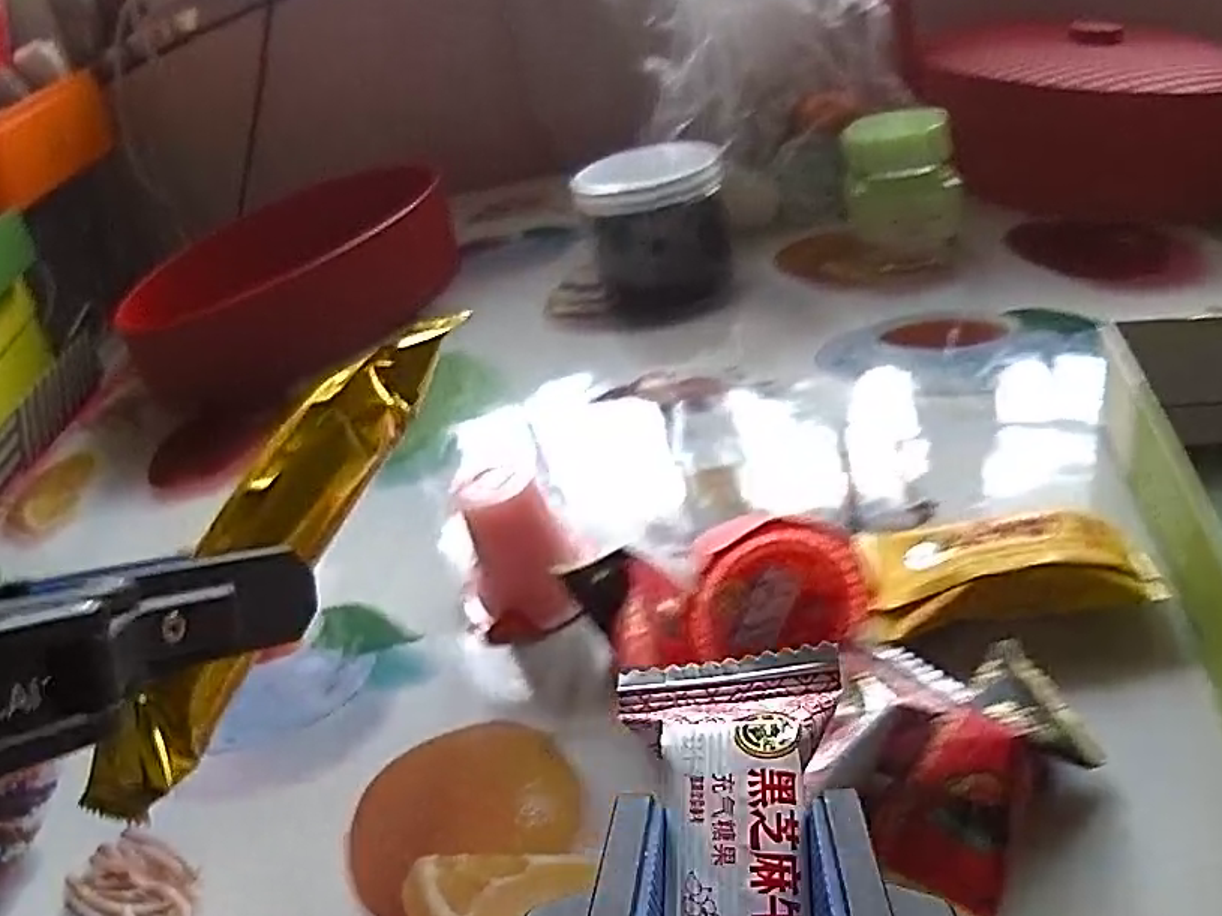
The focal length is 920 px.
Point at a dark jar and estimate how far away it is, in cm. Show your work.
Position in the image: (655, 222)
Opposite edges: (590, 245), (727, 218)
Size in pixels = sqrt((727 - 590)**2 + (245 - 218)**2) = 140 px
Real size ~ 6.5 cm
Distance = focal length * real size / size in pixels = 920 * 6.5 / 140 = 42.7 cm
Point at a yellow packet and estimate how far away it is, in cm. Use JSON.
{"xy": [1000, 552], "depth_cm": 23.1}
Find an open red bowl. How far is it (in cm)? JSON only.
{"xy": [296, 282], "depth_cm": 40.4}
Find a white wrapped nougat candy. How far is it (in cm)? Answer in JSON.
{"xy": [730, 732], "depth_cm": 12.4}
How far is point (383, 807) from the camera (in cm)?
22.7
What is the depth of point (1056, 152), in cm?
40.9
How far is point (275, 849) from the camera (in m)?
0.22
